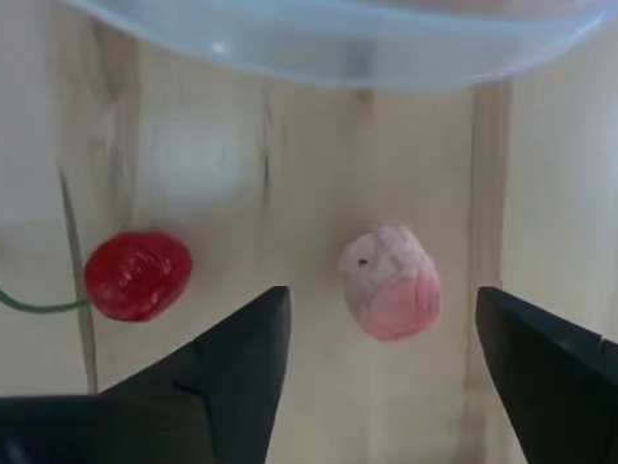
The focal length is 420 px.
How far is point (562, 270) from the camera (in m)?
0.146
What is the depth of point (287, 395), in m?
0.139
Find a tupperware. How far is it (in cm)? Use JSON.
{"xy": [346, 38], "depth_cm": 12.0}
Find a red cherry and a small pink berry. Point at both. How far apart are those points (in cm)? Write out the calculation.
Red cherry: pixel (138, 276), depth: about 10.7 cm
Small pink berry: pixel (388, 281), depth: about 11.3 cm
Offset across the image: about 6.4 cm
Depth offset = 11.3 - 10.7 = 0.6 cm
Total distance = sqrt(offset across the image^2 + depth offset^2) = sqrt(6.4^2 + 0.6^2) = 6.4 cm
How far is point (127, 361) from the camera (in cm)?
12.9
